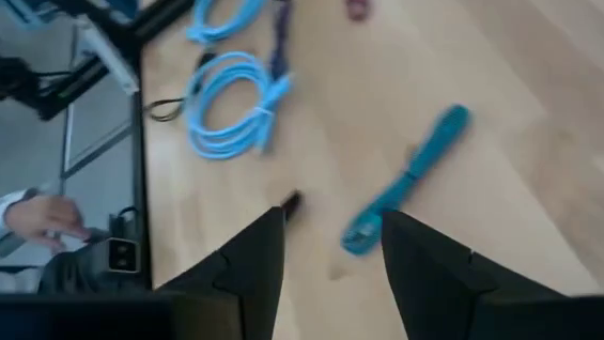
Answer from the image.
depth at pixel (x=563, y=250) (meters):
0.25
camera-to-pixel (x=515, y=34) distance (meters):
0.32
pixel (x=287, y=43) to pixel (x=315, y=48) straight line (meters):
0.05
